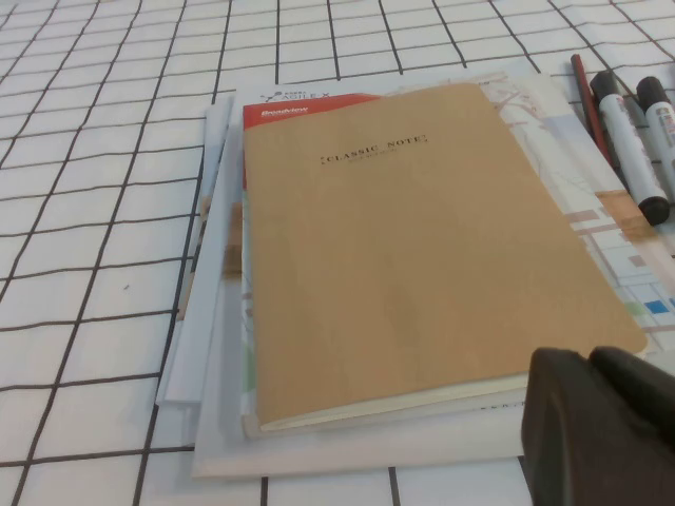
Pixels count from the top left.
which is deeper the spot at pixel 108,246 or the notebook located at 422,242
spot at pixel 108,246

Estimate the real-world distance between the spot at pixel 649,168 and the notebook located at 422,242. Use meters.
0.146

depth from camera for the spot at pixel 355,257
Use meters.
0.279

